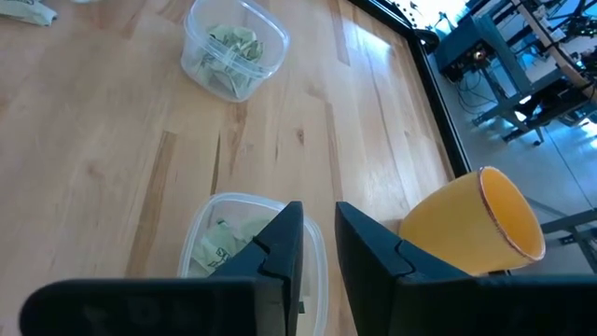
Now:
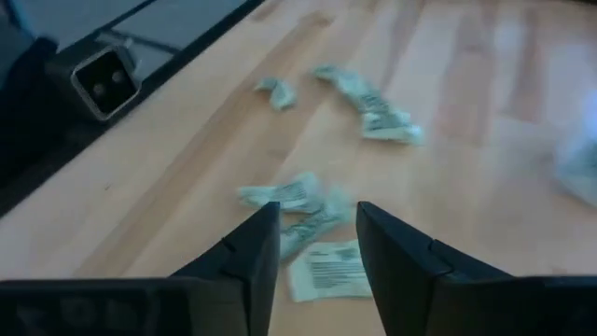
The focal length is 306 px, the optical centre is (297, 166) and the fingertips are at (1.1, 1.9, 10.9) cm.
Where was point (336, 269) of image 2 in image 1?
out of view
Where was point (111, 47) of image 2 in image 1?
out of view
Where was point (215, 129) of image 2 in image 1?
out of view
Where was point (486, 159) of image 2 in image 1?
[125, 49]
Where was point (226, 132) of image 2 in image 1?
out of view
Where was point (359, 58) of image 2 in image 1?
out of view
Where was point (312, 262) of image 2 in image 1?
out of view
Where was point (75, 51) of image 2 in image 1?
out of view
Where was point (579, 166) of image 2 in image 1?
[198, 60]
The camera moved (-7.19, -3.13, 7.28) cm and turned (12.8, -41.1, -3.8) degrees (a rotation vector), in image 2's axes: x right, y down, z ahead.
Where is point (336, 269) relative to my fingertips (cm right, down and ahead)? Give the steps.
Same point in image 1: out of view, so can't triangulate
Depth ≈ 16.6 cm
Right of the camera = (x − centre x) × depth ÷ focal length = (336 − 297) × 16.6 ÷ 306 = 2.1 cm
Down from the camera = (y − centre y) × depth ÷ focal length = (269 − 166) × 16.6 ÷ 306 = 5.6 cm
Offset = (right, down, depth) − fingertips = (2.1, 5.6, 16.6) − (1.1, 1.9, 10.9) = (1.0, 3.7, 5.7) cm
If I closed now, would that point be between the fingertips? no
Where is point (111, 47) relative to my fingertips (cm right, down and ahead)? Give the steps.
Same point in image 1: out of view, so can't triangulate
Depth ≈ 22.1 cm
Right of the camera ≈ -13.6 cm
Down from the camera ≈ -8.7 cm
Offset = (right, down, depth) − fingertips = (-13.6, -8.7, 22.1) − (1.1, 1.9, 10.9) = (-14.7, -10.6, 11.2) cm
If I closed now, would that point be between the fingertips? no
